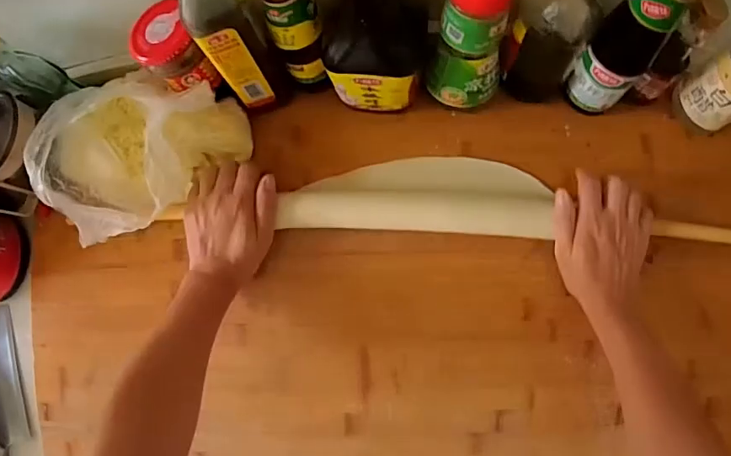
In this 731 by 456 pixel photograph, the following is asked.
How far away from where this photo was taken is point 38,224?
546mm

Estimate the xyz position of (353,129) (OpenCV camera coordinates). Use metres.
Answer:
(-0.013, -0.101, 0.524)

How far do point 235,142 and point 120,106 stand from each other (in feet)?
0.435

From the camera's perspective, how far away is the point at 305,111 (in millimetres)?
534

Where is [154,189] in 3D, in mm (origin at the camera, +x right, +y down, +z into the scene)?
(-194, -42, 448)

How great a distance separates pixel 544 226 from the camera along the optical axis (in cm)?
48.2

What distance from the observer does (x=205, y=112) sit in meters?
0.477

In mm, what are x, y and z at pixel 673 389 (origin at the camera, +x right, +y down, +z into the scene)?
(236, 116, 330)

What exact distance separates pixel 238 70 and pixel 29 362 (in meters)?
0.422

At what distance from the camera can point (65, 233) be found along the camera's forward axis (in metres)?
0.529

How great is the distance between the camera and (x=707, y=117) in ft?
1.462

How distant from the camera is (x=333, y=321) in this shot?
49.5 centimetres

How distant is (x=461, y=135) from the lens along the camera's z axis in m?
0.505

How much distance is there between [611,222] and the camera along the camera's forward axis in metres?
0.432
